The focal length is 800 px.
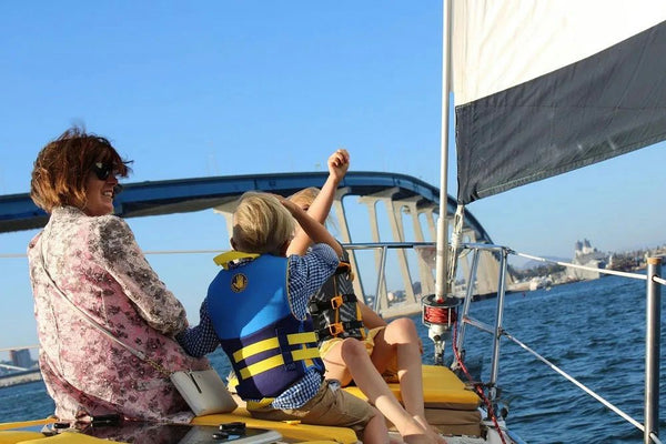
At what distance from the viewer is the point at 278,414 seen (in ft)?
8.12

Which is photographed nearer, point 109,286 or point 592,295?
point 109,286

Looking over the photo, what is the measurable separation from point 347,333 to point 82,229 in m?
1.35

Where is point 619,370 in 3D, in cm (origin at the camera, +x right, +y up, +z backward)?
(351, -181, -982)

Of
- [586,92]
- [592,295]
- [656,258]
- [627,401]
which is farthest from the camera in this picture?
[592,295]

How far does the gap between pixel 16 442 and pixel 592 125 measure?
7.48ft

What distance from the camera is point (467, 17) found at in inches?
139

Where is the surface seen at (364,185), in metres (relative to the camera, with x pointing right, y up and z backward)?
(1.55, 1.76, -39.25)

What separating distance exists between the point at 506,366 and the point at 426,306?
8.00m

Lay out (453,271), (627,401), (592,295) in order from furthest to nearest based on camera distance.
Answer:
(592,295) > (627,401) > (453,271)

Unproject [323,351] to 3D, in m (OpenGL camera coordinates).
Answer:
(-0.04, -0.51, -3.14)

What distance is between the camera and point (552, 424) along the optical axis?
22.8ft

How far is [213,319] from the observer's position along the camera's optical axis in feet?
8.32

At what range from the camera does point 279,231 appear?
8.50 ft

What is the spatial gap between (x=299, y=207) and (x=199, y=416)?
1.04 meters

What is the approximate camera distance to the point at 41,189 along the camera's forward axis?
2.46 m

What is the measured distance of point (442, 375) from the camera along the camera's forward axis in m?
3.56

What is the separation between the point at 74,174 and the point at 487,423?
6.31ft

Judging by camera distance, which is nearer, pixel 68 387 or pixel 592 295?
pixel 68 387

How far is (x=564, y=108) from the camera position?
324 centimetres

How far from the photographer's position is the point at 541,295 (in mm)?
63000

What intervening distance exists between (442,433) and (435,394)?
16cm

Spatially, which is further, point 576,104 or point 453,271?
point 453,271
